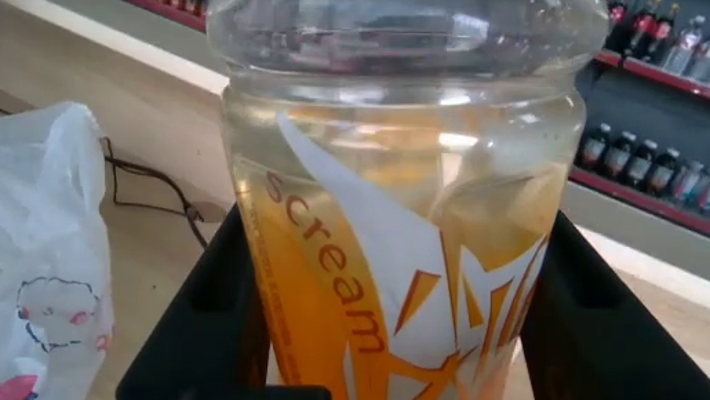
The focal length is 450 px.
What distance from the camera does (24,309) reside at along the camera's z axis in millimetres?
241

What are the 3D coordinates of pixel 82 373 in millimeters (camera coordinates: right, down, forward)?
(-154, 98, 257)

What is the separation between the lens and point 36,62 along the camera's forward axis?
1.725 feet

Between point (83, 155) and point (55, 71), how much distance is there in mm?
243

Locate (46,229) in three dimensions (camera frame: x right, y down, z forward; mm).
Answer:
(-205, 20, 301)

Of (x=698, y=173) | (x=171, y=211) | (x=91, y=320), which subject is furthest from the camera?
(x=698, y=173)

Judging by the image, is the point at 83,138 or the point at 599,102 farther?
the point at 599,102

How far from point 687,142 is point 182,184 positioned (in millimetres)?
1809

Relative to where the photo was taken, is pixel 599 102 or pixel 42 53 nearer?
pixel 42 53

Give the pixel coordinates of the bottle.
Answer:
[400, 220]

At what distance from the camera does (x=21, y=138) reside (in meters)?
0.316

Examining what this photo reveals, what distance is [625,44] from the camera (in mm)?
1495

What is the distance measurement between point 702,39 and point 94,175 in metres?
1.756

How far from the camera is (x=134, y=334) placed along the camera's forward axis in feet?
1.008

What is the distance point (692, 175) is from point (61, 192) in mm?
1780

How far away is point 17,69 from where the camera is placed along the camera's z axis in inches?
21.30

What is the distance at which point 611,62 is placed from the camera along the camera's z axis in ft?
4.810

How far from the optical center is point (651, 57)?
147.3 centimetres
